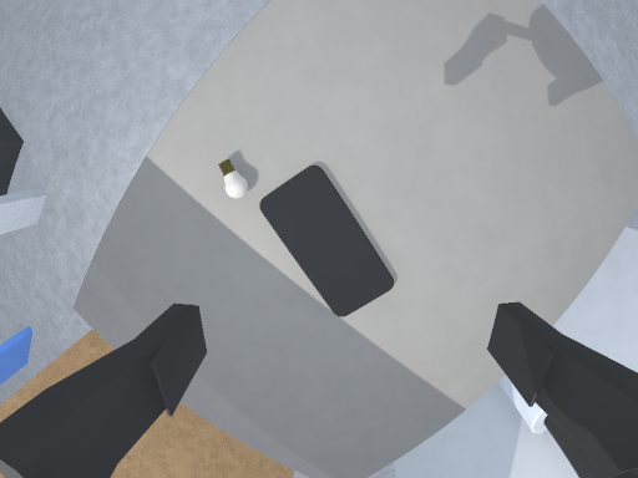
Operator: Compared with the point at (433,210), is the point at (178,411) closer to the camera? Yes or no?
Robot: No.
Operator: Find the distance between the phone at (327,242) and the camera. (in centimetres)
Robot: 32.3
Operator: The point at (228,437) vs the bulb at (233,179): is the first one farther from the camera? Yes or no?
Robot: Yes.
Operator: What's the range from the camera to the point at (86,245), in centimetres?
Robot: 112.9
